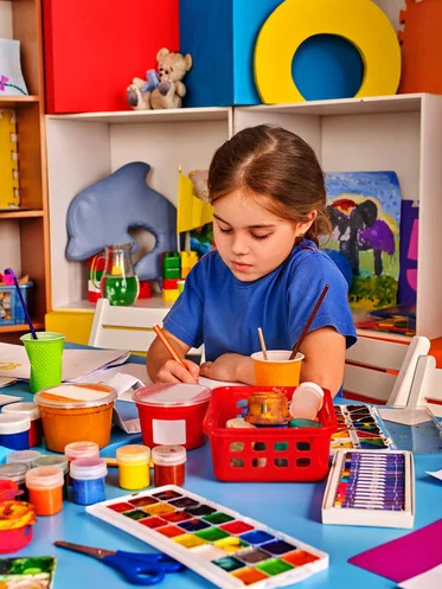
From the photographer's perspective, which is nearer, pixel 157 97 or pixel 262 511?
pixel 262 511

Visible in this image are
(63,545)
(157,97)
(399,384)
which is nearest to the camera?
(63,545)

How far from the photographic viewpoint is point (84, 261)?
3.08m

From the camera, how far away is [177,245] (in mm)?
3085

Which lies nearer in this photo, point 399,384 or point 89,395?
point 89,395

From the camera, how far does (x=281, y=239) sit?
1551 millimetres

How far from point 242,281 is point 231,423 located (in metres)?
0.63

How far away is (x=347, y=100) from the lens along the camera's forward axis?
95.1 inches

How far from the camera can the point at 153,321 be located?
7.10ft

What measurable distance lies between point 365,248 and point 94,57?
1.09m

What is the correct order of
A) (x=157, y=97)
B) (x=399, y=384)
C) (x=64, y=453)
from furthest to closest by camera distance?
1. (x=157, y=97)
2. (x=399, y=384)
3. (x=64, y=453)

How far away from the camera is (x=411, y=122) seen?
8.60 ft

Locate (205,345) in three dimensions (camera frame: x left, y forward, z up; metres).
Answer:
(0.03, 1.79, -0.11)

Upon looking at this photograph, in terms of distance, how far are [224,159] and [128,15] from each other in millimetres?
1446

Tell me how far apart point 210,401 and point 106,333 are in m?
1.05

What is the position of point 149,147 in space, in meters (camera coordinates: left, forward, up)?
(0.26, 3.16, 0.54)

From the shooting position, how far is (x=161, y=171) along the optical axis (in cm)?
315

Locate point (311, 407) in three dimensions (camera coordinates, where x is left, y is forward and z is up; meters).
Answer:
(-0.12, 1.16, -0.15)

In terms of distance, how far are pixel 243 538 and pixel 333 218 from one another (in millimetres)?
2004

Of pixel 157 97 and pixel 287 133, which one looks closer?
pixel 287 133

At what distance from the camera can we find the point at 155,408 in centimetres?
118

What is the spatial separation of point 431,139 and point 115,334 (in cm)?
97

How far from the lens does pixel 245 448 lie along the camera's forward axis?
3.52 feet
